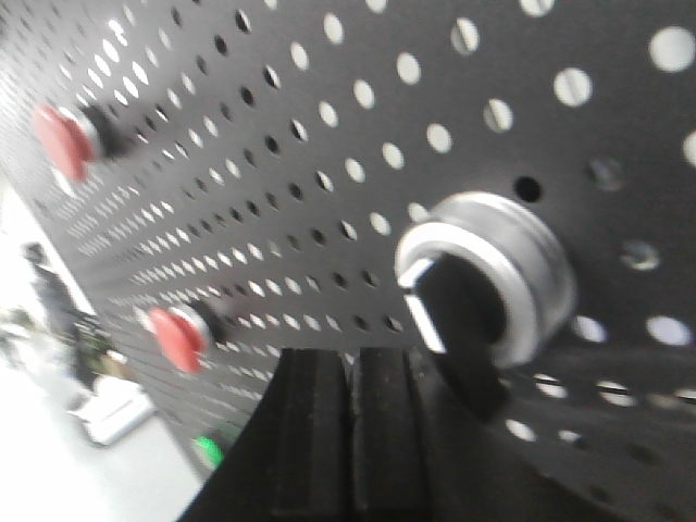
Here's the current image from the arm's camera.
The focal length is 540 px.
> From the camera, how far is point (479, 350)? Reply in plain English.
The distance from the camera to point (479, 350) is 11.3 cm.
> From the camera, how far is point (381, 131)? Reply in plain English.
The distance from the camera to point (381, 131) is 13.1 cm.
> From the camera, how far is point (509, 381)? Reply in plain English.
The distance from the camera to point (509, 381) is 14.2 cm.
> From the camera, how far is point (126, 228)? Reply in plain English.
The distance from the camera to point (126, 228) is 32.1 cm.
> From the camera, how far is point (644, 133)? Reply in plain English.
The distance from the camera to point (644, 133) is 8.9 cm.
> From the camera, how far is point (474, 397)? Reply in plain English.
The distance from the camera to point (474, 397) is 11.2 cm.
